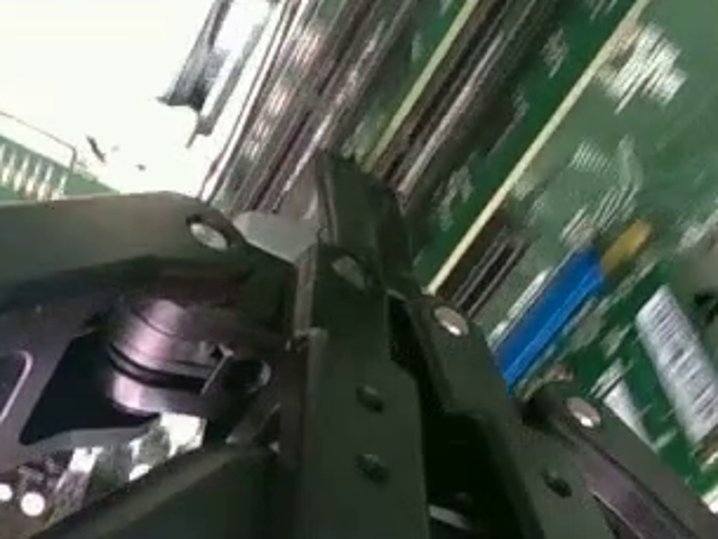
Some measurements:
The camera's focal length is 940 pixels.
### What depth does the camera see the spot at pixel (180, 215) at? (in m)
0.123 meters

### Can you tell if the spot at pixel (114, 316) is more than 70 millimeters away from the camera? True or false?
true

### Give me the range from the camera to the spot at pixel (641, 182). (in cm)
19.3 centimeters

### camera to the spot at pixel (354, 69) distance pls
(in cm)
17.8 centimeters

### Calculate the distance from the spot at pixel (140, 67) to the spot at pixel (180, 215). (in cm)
6.1 centimeters

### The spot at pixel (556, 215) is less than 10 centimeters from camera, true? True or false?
false

